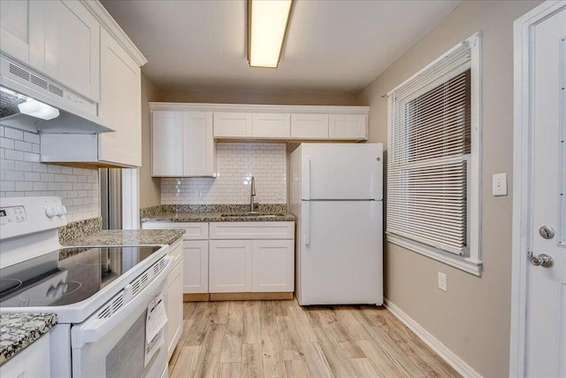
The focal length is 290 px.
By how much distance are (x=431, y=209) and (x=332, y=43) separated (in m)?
1.54

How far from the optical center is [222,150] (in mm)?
3555

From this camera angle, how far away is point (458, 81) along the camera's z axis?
1.90 metres

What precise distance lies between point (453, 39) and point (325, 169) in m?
1.38

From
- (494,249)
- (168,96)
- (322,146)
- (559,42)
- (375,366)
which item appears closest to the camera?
(559,42)

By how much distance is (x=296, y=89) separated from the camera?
349 cm

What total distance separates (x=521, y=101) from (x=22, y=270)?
2374 millimetres

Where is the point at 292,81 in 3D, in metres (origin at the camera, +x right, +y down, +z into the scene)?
(0.10, -1.20, 3.21)

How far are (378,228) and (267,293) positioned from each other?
130cm

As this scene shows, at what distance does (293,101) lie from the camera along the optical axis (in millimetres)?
3623

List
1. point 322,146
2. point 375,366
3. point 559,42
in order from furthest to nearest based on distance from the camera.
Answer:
point 322,146 > point 375,366 > point 559,42

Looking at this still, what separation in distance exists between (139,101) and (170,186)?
153 centimetres

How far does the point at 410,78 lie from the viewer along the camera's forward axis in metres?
2.35

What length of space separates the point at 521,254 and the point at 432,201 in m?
0.75

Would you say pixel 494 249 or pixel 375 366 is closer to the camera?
pixel 494 249

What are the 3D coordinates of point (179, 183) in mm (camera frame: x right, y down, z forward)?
(-1244, -64, 3490)

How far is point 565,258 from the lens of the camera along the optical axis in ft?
4.10

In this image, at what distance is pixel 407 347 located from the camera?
2.13 m

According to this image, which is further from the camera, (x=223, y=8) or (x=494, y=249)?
(x=223, y=8)

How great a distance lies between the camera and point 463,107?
1855 millimetres

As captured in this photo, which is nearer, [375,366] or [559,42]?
[559,42]

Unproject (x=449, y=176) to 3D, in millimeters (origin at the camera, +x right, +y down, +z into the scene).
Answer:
(1134, -84, 1966)

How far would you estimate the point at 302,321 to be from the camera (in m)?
2.53
